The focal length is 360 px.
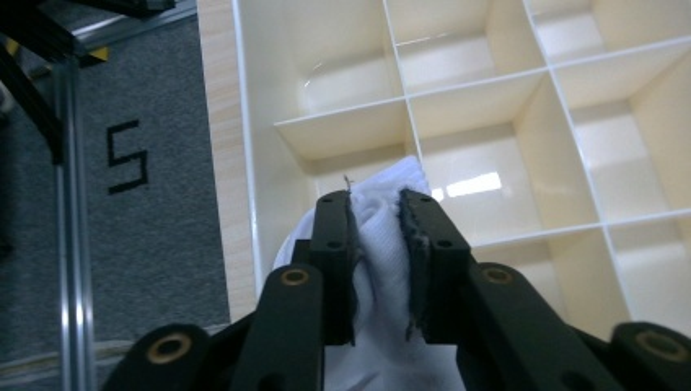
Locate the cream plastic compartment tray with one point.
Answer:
[571, 105]

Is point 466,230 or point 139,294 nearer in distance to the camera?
point 466,230

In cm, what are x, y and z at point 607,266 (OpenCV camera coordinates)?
(9.2, 2.5, 12.4)

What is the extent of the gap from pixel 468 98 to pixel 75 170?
110.9 cm

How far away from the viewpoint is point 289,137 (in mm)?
164

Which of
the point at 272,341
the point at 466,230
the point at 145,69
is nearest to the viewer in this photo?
the point at 272,341

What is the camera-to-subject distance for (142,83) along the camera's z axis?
98.1cm

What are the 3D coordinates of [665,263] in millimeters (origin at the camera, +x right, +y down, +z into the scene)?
(146, 31, 161)

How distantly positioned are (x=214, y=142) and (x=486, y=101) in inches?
5.90

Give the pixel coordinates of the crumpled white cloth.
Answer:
(383, 209)

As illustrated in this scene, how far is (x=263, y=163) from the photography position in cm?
13.2

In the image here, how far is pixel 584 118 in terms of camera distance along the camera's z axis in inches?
7.07

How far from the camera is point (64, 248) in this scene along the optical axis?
35.24 inches

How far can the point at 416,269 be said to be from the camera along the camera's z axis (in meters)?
0.082

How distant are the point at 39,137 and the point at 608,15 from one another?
4.214ft

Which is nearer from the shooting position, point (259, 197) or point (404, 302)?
point (404, 302)

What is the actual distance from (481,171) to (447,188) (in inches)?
0.76

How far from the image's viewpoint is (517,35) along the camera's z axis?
0.158 meters

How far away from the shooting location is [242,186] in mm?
200
